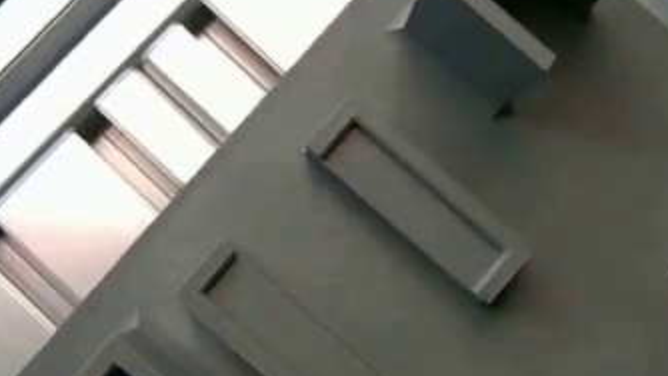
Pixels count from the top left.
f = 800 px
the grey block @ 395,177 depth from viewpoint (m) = 0.19
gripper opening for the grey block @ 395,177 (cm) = 2
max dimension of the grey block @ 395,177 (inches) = 2
